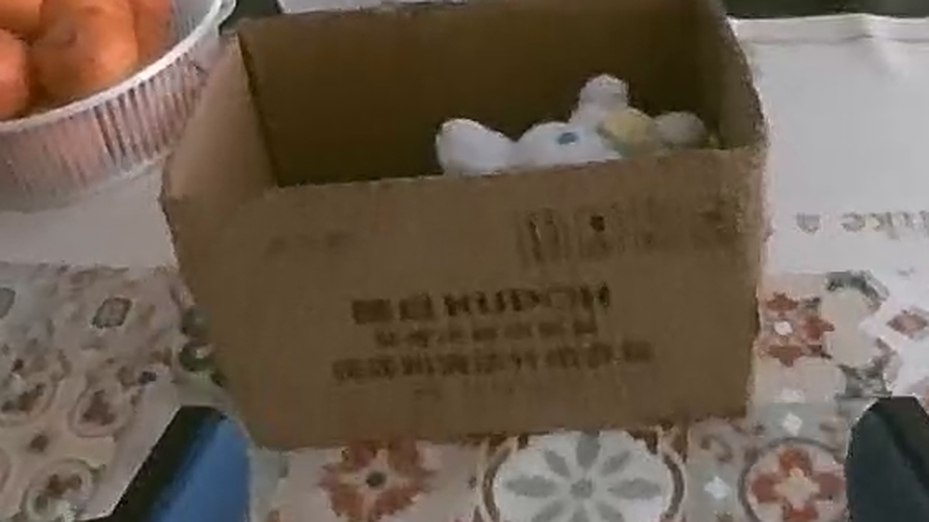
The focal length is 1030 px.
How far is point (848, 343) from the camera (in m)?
0.479
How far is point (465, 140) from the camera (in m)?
0.466
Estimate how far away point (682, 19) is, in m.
0.490
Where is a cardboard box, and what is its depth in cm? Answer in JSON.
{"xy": [375, 295], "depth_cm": 39.8}
